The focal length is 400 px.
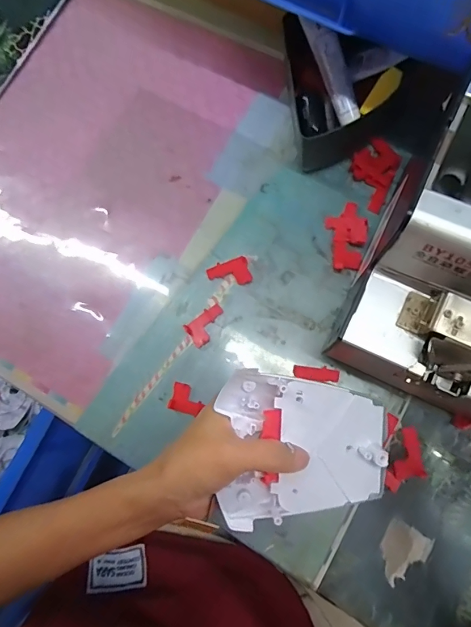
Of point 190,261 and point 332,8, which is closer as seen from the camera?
point 332,8

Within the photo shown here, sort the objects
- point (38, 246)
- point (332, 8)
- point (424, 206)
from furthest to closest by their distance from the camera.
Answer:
point (38, 246)
point (332, 8)
point (424, 206)

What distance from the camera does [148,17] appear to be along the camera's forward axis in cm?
43.6

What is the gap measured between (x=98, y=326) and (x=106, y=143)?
0.18 meters

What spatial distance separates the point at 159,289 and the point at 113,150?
14.9 cm

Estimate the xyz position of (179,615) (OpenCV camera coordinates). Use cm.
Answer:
(-5.3, 28.1, 37.2)

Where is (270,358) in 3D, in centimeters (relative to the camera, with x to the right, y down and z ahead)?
(3.0, 3.8, 34.6)

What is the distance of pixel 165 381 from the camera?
348 millimetres

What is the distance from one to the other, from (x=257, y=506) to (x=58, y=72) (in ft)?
1.50

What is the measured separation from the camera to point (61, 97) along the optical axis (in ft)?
1.36

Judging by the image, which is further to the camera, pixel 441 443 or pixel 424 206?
pixel 441 443

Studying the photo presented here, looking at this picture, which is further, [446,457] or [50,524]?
[446,457]

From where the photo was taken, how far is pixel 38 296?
0.38m

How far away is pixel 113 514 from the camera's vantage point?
0.27 meters

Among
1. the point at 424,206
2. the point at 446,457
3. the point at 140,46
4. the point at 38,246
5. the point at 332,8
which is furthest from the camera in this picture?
the point at 140,46

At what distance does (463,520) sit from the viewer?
308mm

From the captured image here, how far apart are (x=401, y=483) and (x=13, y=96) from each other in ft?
1.72

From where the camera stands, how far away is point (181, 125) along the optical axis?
40.2 centimetres

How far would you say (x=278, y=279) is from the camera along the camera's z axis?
359 millimetres

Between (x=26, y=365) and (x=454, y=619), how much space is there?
40.2 centimetres

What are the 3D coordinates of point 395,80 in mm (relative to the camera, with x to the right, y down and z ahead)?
(131, -191, 335)

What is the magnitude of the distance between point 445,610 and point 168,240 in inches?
14.34

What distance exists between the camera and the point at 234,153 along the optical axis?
389 millimetres
